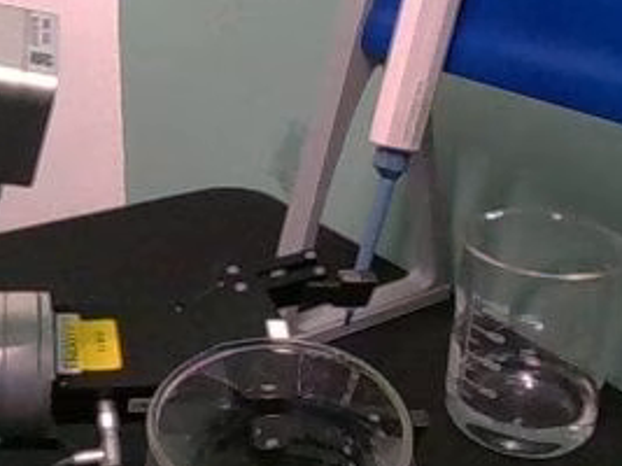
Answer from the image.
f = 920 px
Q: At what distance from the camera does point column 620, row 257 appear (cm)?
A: It's 51.3 centimetres away.
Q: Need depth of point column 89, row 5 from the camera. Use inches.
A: Approximately 40.2 inches.
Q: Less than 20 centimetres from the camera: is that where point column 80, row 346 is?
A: no
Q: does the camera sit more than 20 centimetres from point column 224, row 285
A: yes
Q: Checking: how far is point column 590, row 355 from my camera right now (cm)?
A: 51.4 centimetres, roughly.
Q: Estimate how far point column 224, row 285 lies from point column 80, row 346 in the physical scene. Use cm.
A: 7.1 centimetres
